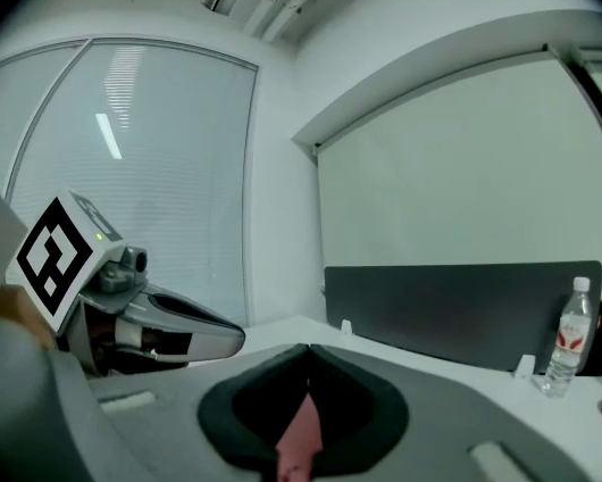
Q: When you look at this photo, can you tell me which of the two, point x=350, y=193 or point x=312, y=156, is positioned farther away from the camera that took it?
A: Point x=312, y=156, I'd say.
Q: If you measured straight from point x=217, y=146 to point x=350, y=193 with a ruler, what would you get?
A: Approximately 27 in.
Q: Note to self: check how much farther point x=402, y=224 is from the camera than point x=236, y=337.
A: It's 19 in farther away.
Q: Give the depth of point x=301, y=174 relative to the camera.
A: The depth is 40 in.
